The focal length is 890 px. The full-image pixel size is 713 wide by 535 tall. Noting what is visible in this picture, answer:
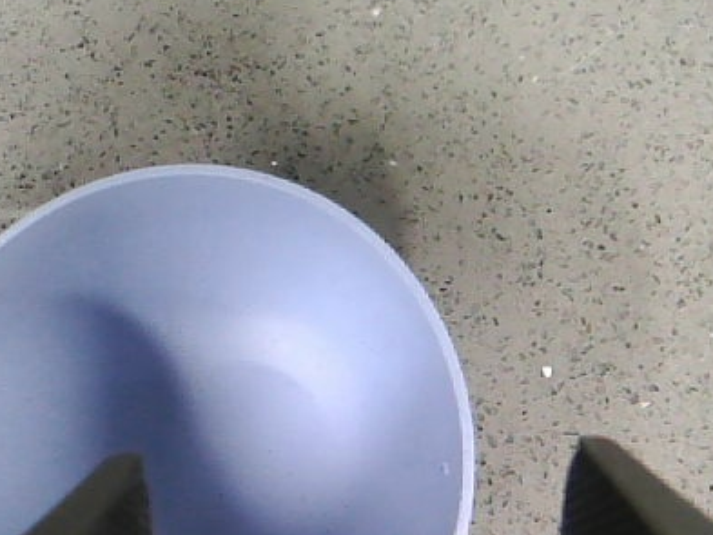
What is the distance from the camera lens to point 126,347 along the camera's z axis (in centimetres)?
29.0

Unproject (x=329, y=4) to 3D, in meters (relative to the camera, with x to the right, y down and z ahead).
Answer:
(-0.010, -0.098, 0.333)

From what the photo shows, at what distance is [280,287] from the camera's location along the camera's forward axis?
0.286 m

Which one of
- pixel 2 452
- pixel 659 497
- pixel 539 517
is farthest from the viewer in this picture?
pixel 539 517

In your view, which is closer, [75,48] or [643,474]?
[643,474]

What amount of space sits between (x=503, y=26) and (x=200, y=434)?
7.04 inches

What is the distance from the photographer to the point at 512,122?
31.2 cm

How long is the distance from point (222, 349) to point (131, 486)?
0.634 ft

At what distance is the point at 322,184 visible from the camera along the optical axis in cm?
31.3

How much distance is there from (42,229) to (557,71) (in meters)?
0.182

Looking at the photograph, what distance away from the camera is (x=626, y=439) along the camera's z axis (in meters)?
0.281

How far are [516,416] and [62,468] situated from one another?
0.464ft

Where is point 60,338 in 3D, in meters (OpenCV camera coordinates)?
(-0.093, 0.022, 0.280)

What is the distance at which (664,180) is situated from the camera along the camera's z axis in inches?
11.85

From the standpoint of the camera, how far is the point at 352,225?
9.20 inches

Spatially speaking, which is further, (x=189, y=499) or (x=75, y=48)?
(x=75, y=48)

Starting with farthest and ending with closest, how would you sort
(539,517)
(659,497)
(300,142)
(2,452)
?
(300,142) → (539,517) → (2,452) → (659,497)

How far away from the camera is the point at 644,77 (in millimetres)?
312

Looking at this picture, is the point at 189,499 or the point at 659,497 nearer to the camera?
the point at 659,497

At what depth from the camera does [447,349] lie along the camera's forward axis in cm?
21.9

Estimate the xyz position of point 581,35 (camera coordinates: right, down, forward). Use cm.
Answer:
(8.0, -8.3, 31.9)

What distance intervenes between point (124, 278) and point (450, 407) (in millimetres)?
119

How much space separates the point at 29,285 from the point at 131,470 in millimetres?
169
